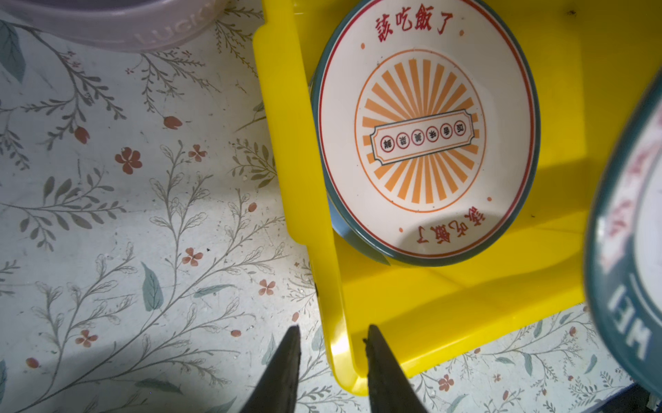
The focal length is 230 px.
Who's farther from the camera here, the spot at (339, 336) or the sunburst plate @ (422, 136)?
the sunburst plate @ (422, 136)
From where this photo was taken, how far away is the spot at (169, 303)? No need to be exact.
18 cm
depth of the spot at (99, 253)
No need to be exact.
17 cm
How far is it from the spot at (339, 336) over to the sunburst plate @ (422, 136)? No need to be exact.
16 cm
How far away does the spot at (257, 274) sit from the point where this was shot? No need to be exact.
19 cm
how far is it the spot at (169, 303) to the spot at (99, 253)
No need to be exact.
6 cm
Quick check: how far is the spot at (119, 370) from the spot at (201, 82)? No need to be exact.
21 cm
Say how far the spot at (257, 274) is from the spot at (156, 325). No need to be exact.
8 cm
